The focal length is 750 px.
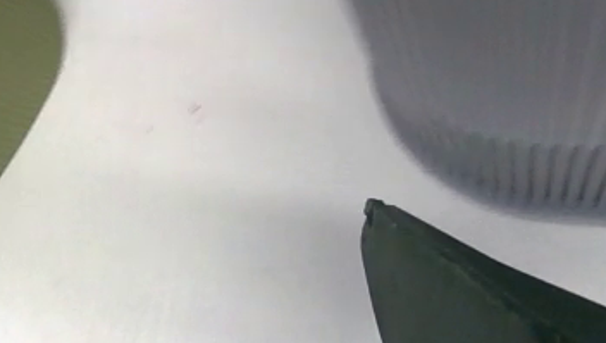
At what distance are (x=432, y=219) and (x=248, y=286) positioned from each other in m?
0.091

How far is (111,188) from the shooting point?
1.285ft

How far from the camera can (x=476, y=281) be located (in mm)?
108

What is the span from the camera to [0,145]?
39.4cm

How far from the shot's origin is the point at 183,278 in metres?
0.372

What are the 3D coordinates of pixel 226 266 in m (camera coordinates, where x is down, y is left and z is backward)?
(0.046, 0.039, -0.368)

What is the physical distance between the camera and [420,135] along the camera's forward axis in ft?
1.107

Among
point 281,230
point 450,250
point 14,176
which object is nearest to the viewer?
point 450,250

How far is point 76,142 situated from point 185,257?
0.094m

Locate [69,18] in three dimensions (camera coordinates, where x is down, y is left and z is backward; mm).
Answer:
(-90, 137, -418)

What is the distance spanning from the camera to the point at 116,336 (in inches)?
14.83

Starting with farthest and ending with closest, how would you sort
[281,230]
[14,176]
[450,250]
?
[14,176] > [281,230] > [450,250]

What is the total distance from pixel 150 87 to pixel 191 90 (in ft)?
0.082

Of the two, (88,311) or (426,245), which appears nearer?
(426,245)

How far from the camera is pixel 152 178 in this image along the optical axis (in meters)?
0.386

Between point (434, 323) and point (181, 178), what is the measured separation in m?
0.274

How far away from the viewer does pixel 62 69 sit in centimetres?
41.3

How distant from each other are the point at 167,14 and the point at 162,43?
1.7 cm

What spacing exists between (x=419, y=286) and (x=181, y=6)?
305mm

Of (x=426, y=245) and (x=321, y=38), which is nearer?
(x=426, y=245)

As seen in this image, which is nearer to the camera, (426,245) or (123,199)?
(426,245)

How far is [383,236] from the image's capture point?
146 millimetres

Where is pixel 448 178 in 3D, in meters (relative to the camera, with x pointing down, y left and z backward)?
(0.003, -0.061, -0.344)
